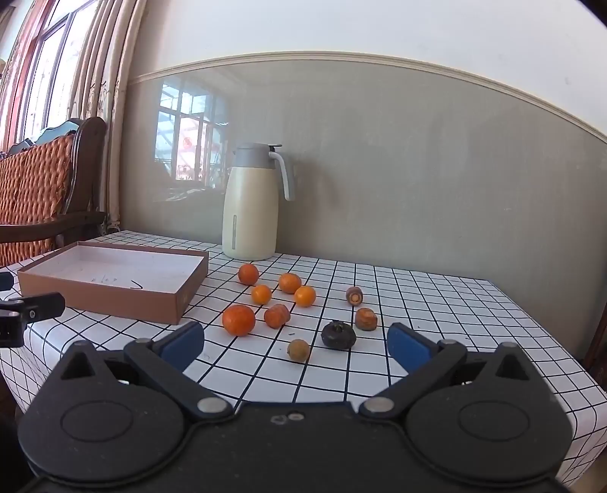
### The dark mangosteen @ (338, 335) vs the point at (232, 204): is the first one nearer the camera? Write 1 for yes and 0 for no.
1

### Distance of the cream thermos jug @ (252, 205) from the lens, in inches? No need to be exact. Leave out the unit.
25

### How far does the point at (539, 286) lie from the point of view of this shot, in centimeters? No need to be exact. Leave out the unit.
64

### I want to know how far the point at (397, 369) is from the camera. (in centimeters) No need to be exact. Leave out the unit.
30

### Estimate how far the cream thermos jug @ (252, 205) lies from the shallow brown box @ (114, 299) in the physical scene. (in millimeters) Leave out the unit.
380

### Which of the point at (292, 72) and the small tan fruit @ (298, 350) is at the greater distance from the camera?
point at (292, 72)

